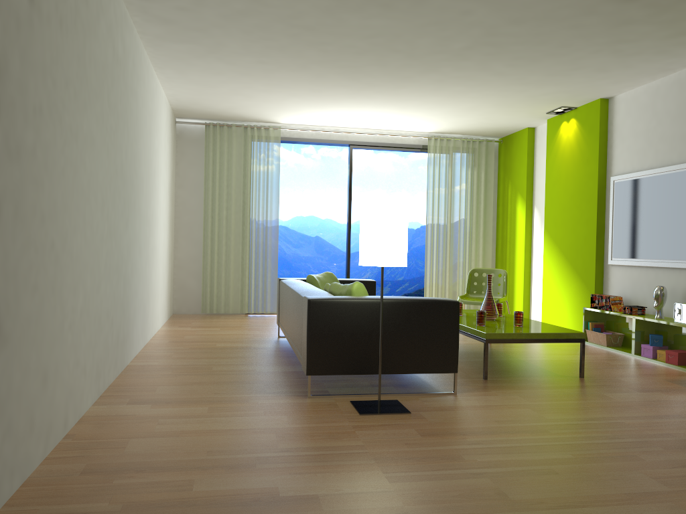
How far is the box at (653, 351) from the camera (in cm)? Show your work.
Edge pixels: (641, 345), (668, 348)
True size ≈ 24.6 cm
Size in the image = sqrt((668 - 641)^2 + (348 - 345)^2) = 27 px
Focal length ≈ 590 px
Depth = focal length * true size / size in the image = 590 * 24.6 / 27 = 537.6 cm
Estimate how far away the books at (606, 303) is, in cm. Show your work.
Edge pixels: (590, 301), (623, 304)
True size ≈ 33.9 cm
Size in the image = sqrt((623 - 590)^2 + (304 - 301)^2) = 33 px
Depth = focal length * true size / size in the image = 590 * 33.9 / 33 = 606.1 cm
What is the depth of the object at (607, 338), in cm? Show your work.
Edge pixels: (586, 337), (623, 340)
True size ≈ 37.7 cm
Size in the image = sqrt((623 - 586)^2 + (340 - 337)^2) = 37 px
Depth = focal length * true size / size in the image = 590 * 37.7 / 37 = 601.2 cm
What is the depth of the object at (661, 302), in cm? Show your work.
Edge pixels: (661, 285), (658, 319)
True size ≈ 30.7 cm
Size in the image = sqrt((661 - 658)^2 + (319 - 285)^2) = 34 px
Depth = focal length * true size / size in the image = 590 * 30.7 / 34 = 532.7 cm
